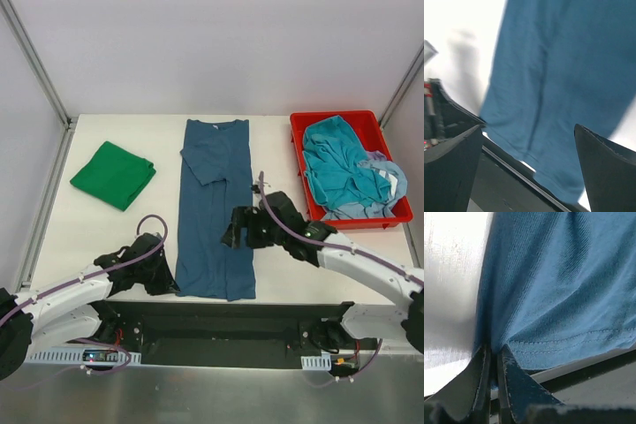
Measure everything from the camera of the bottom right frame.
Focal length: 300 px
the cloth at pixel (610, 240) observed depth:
14.9cm
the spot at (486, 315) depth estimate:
13.2cm
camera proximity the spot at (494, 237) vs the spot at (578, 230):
The spot at (494, 237)
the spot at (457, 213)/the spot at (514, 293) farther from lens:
The spot at (514, 293)
